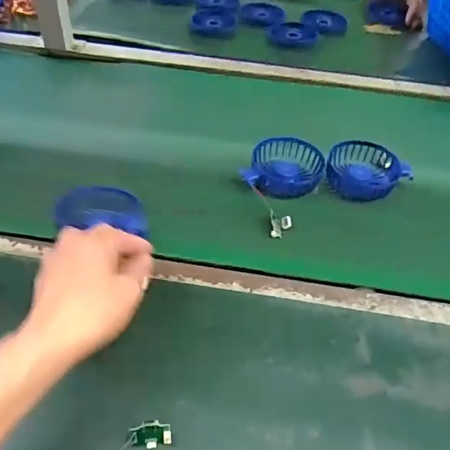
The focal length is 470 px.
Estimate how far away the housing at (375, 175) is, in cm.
59.3
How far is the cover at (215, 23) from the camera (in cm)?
86.1
